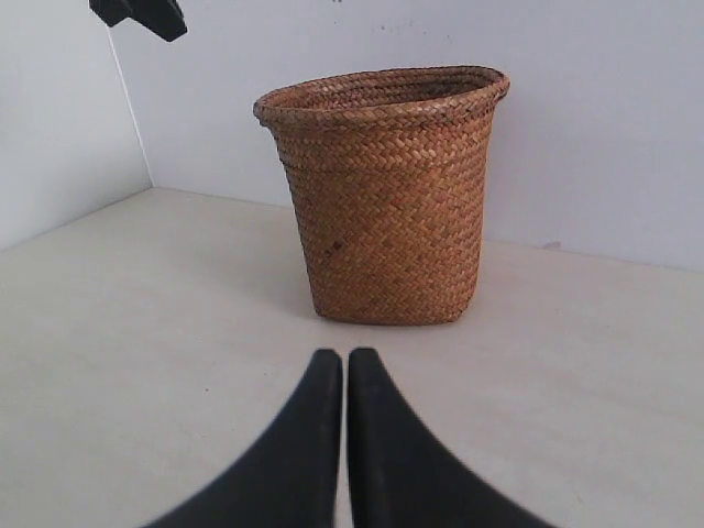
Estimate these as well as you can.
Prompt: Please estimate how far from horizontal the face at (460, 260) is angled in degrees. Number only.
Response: 90

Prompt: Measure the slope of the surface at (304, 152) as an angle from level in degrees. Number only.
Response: 79

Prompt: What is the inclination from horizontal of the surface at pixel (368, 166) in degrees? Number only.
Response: 75

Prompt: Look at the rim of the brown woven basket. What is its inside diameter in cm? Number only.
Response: 26.3

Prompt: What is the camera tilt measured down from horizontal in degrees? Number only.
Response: 27

